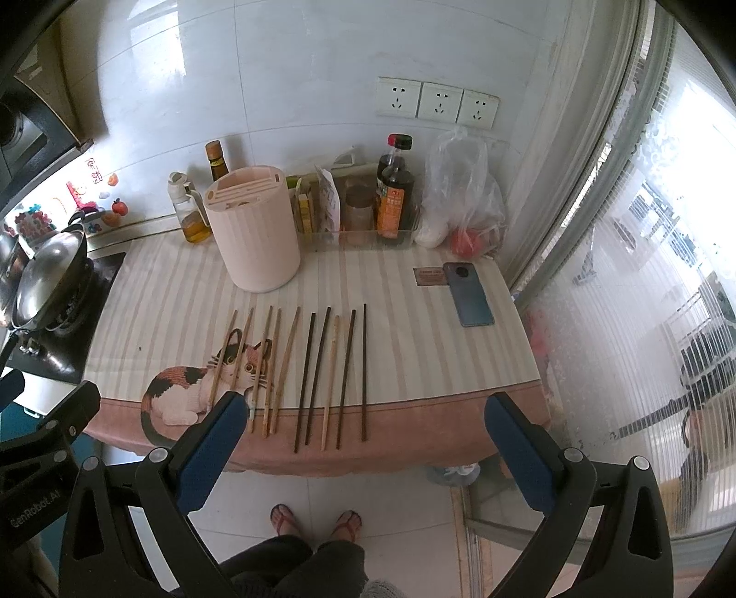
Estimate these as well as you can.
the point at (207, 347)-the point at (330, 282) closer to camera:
point at (207, 347)
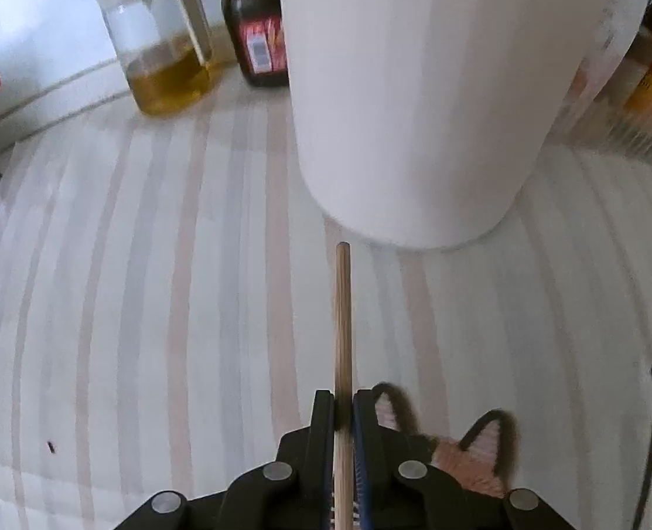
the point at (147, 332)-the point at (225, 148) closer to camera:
point at (147, 332)
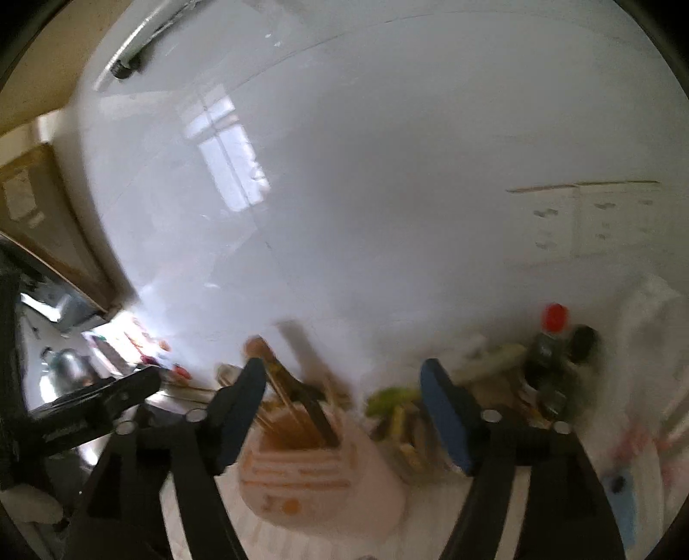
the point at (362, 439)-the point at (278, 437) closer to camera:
point at (362, 439)
